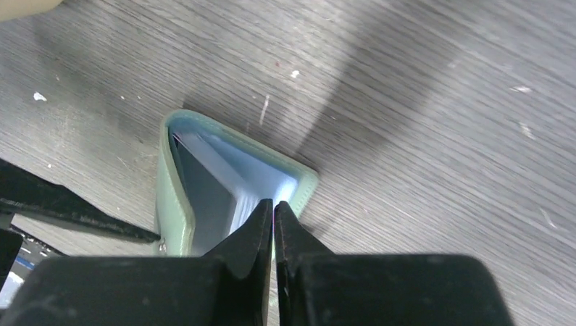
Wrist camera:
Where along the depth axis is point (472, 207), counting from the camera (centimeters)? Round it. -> ~15 centimeters
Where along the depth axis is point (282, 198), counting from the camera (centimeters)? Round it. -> ~17 centimeters
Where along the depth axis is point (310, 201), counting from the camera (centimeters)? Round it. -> ~18 centimeters
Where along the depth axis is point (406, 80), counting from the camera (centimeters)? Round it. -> ~13 centimeters
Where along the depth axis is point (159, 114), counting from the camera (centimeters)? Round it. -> ~17 centimeters
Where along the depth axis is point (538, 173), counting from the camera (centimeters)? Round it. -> ~13 centimeters
